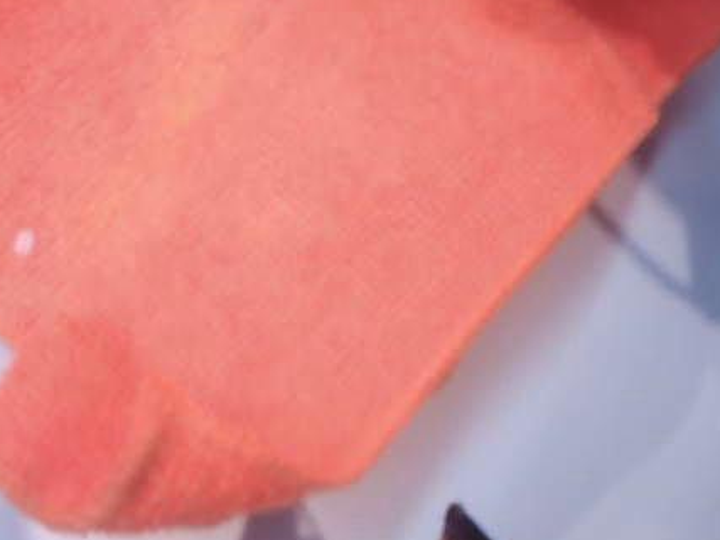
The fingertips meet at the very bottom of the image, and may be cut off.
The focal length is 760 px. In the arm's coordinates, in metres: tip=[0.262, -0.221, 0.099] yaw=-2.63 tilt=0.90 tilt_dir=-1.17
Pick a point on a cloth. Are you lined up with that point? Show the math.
Cloth: pixel (233, 108)
Where the gripper would land, going straight down: (165, 538)
Offset right in the picture ~ 0.007 m
Offset up in the picture ~ 0.082 m
Picture right, in the arm's axes = (cos(yaw), sin(yaw)) = (cos(-2.63), sin(-2.63)) = (-0.872, -0.490)
Picture up, in the arm's axes = (-sin(yaw), cos(yaw)) = (0.490, -0.872)
Move = offset right * picture right + offset up * picture up = 0.007 * (-0.872, -0.490) + 0.082 * (0.490, -0.872) = (0.034, -0.075) m
New position = tip + move = (0.262, -0.221) + (0.034, -0.075) = (0.296, -0.296) m
Distance to move = sqrt(0.034**2 + (-0.075)**2) = 0.082 m
Lined up (within 0.02 m)? 0.082 >= 0.02, so no
